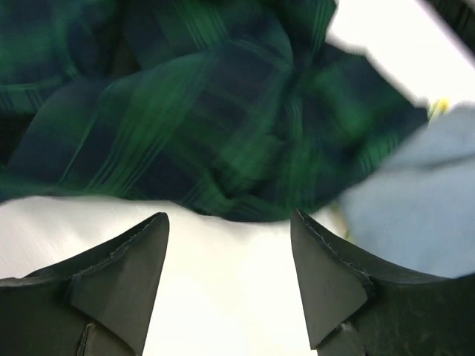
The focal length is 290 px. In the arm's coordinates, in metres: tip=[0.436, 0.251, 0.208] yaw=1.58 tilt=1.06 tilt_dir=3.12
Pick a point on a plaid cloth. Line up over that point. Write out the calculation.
Plaid cloth: pixel (246, 120)
Spot straight below the gripper: (226, 227)
Gap right in the image ≈ 0.017 m
Gap up in the image ≈ 0.086 m
Image right, in the arm's axes = (cos(yaw), sin(yaw)) = (cos(1.58), sin(1.58)) = (-0.009, 1.000)
Image up, in the arm's axes = (-sin(yaw), cos(yaw)) = (-1.000, -0.009)
Move = gap right · image right + gap up · image up = 0.017 · (-0.009, 1.000) + 0.086 · (-1.000, -0.009) = (-0.086, 0.016) m
Target = tip + move = (0.436, 0.251) + (-0.086, 0.016) = (0.350, 0.267) m
Distance to move = √((-0.086)² + 0.016²) = 0.087 m
Already lined up (within 0.02 m)? 0.087 ≥ 0.02, so no
